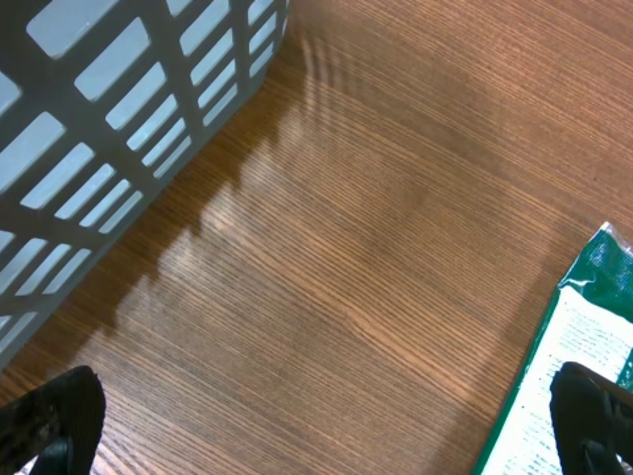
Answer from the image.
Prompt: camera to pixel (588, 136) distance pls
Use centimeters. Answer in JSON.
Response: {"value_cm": 28.7}

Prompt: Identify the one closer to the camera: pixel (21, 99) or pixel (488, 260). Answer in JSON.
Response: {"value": "pixel (21, 99)"}

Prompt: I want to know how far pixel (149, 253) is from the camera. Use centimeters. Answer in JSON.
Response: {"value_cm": 25.7}

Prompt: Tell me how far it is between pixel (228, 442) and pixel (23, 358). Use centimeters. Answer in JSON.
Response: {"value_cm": 12.5}

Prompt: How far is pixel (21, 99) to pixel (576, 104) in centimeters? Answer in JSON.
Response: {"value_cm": 32.0}

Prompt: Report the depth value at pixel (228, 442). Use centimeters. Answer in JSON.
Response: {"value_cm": 24.0}

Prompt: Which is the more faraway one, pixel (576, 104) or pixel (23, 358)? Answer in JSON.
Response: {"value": "pixel (576, 104)"}

